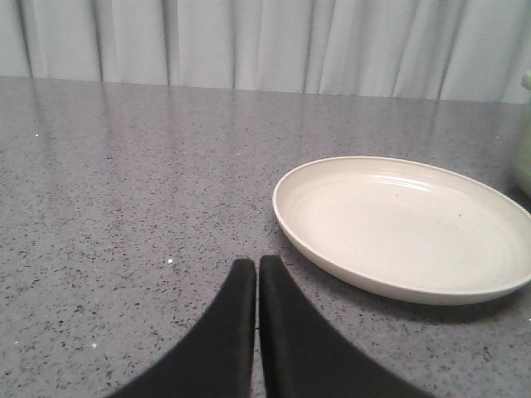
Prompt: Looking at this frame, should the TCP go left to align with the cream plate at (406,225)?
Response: No.

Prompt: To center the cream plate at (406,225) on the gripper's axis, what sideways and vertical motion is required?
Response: 12.7 cm right; 8.5 cm down.

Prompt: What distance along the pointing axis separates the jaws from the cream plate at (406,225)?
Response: 19.8 cm.

